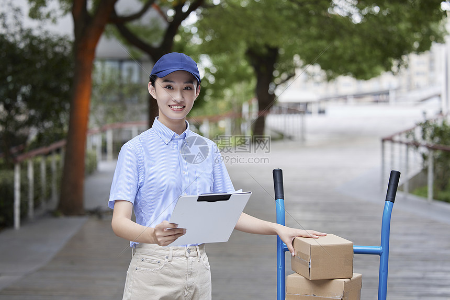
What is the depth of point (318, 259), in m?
2.795
